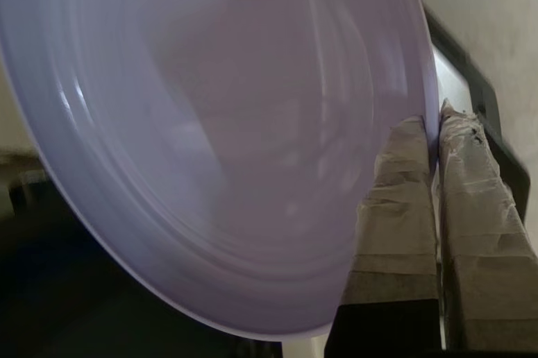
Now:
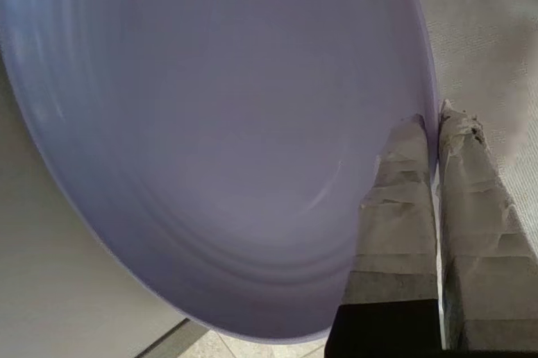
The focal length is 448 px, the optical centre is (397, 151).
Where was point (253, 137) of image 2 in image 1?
out of view
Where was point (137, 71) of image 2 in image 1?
out of view
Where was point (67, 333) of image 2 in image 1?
out of view
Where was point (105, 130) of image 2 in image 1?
out of view
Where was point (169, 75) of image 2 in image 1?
out of view
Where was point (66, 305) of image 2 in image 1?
out of view
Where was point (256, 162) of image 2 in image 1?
out of view
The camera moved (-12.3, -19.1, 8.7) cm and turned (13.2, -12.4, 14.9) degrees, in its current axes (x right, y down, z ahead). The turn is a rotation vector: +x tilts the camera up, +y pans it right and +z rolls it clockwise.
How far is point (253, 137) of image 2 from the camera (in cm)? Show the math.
In image 1: out of view, so can't triangulate
Depth: about 19.6 cm
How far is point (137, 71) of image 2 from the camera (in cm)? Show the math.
In image 1: out of view, so can't triangulate
Depth: about 20.1 cm
